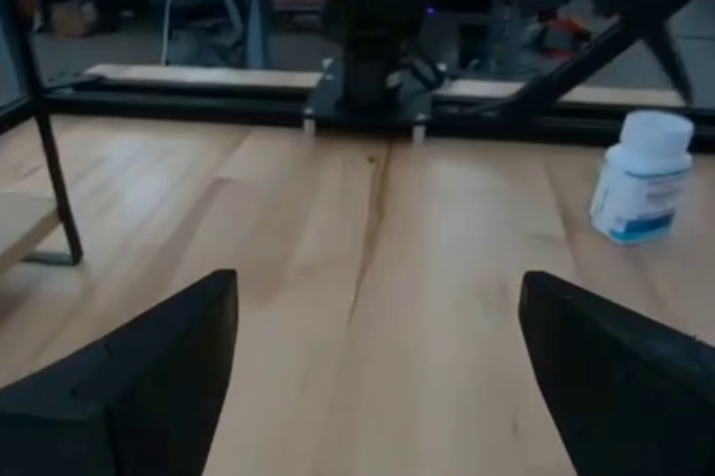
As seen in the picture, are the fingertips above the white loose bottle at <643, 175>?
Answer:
no
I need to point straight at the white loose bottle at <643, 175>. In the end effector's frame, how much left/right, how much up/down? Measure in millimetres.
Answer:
right by 186 mm; down by 50 mm
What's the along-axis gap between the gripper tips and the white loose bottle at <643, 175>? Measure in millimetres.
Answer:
251 mm
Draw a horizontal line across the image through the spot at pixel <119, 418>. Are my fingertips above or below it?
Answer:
above
